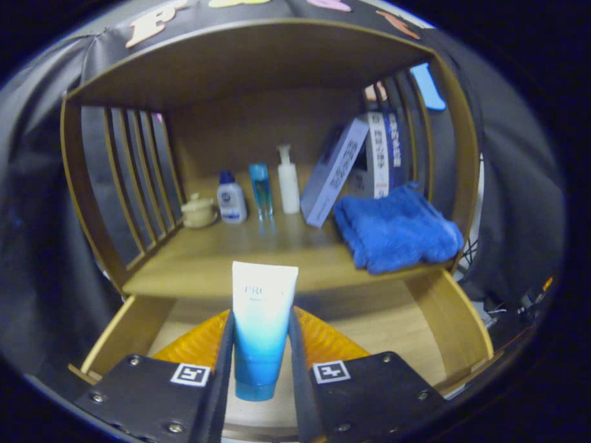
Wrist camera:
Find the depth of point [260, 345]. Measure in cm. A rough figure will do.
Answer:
Around 10 cm
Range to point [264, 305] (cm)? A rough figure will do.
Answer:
Around 11 cm
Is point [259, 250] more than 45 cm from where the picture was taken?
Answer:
No
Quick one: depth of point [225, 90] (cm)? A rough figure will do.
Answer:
Around 37 cm
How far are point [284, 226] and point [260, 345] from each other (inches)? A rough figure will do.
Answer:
Around 13 in
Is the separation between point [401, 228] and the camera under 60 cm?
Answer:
Yes
